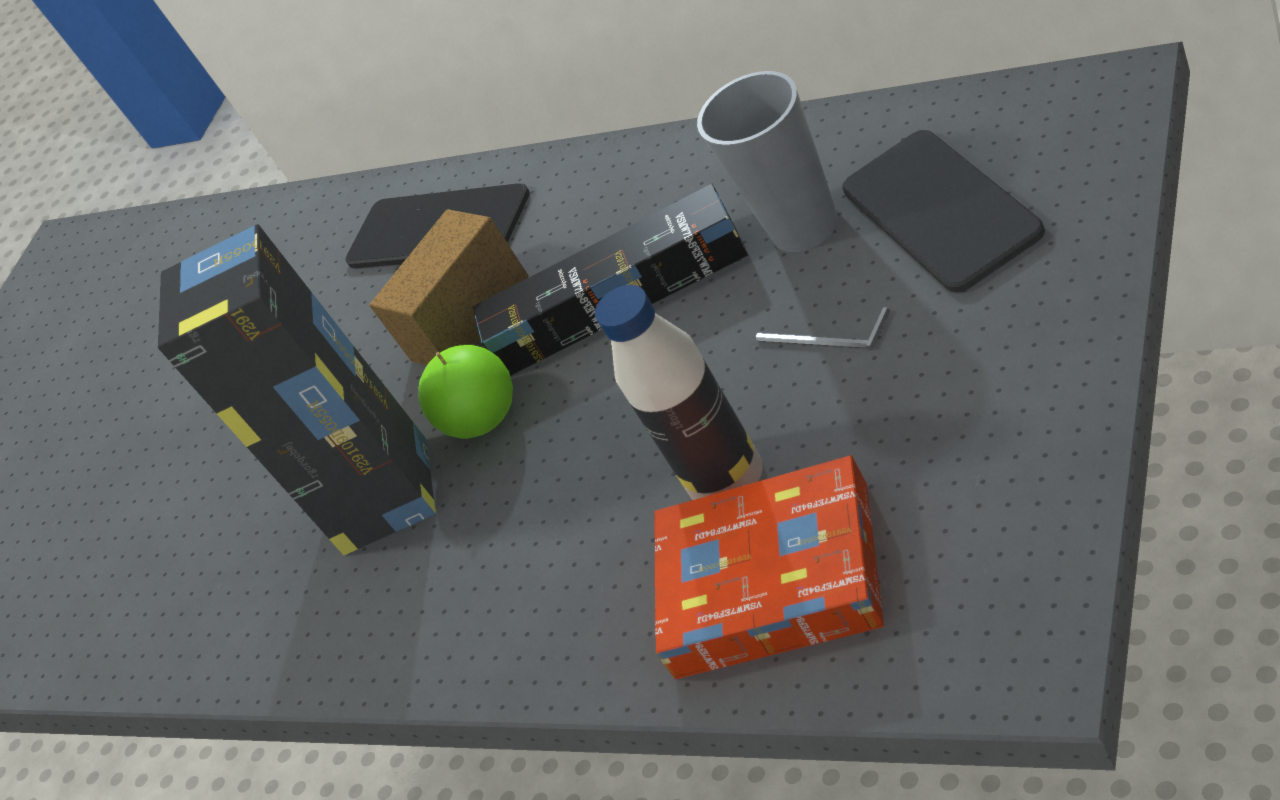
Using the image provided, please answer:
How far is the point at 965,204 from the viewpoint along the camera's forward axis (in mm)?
1097

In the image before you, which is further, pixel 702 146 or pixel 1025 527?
pixel 702 146

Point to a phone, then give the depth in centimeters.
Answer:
[943, 210], 110.2 centimeters

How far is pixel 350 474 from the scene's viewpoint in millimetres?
1089

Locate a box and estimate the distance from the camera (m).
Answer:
(294, 390), 1.037 m

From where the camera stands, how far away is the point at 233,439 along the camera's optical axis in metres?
1.268

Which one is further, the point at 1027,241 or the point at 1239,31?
the point at 1239,31

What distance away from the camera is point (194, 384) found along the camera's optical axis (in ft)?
3.348

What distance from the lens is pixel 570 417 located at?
3.717ft

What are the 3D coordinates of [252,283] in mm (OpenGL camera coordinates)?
(-222, 67, -1000)

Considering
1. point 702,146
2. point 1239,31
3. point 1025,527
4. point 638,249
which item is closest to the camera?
point 1025,527

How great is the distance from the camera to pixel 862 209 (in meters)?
1.140

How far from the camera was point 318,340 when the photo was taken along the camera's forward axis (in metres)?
1.052

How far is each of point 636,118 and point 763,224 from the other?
0.613 m

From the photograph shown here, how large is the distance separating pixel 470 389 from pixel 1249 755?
2.560 ft

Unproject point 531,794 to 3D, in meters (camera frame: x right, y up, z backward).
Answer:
(-0.109, -0.397, -1.759)

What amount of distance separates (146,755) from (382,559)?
3.416 feet

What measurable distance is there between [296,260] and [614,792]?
647 millimetres

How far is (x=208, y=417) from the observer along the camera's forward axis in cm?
129.8
